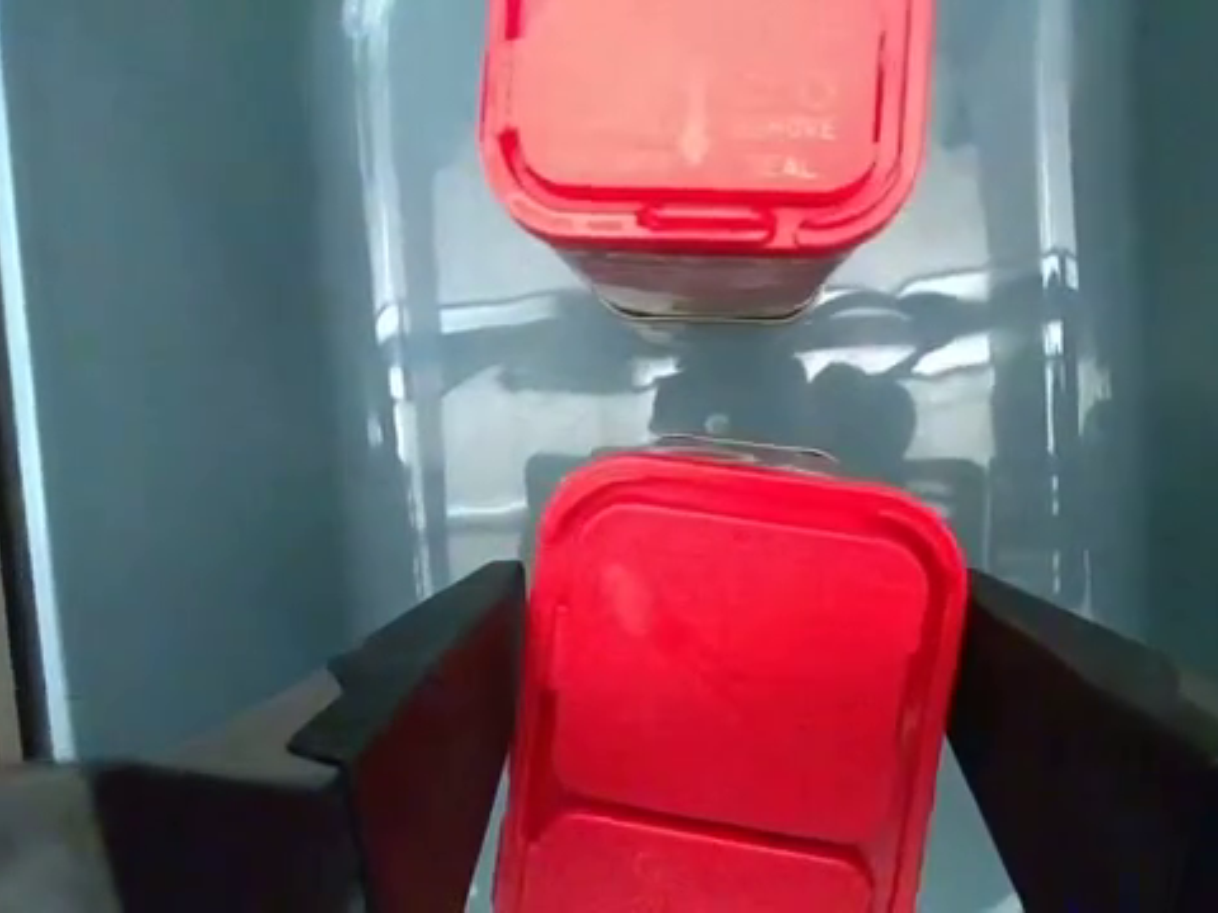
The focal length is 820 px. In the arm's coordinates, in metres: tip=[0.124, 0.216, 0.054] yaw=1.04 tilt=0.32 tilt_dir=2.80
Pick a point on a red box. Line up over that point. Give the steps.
Red box: pixel (734, 686)
Going straight down, the gripper lands at: (714, 607)
Offset right in the picture ≈ 0.001 m
Offset up in the picture ≈ -0.004 m
Picture right, in the arm's axes = (cos(yaw), sin(yaw)) = (cos(1.04), sin(1.04)) = (0.506, 0.862)
Picture up, in the arm's axes = (-sin(yaw), cos(yaw)) = (-0.862, 0.506)
Move = offset right × picture right + offset up × picture up = 0.001 × (0.506, 0.862) + (-0.004) × (-0.862, 0.506) = (0.004, -0.001) m
Goal = tip + move = (0.124, 0.216) + (0.004, -0.001) = (0.128, 0.215) m
Distance to move = √(0.004² + (-0.001)²) = 0.004 m
Already lined up (within 0.02 m)? 0.004 < 0.02, so yes
